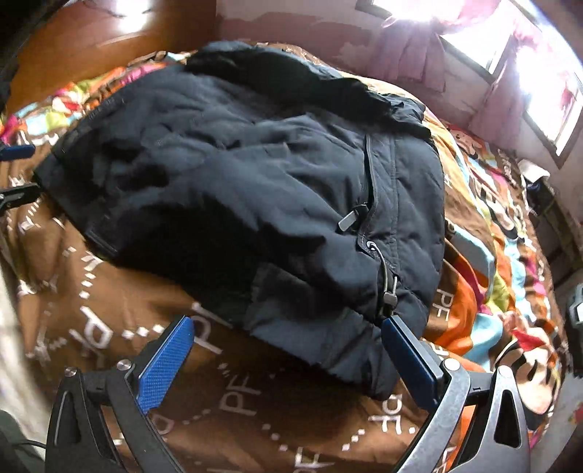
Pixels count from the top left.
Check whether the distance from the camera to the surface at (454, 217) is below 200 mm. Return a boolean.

False

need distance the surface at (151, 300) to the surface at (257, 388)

Just about 8.1 cm.

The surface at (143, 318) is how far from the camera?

Roughly 9.4 cm.

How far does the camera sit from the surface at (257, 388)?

Somewhere near 11.9 cm.

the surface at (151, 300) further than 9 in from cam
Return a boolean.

False

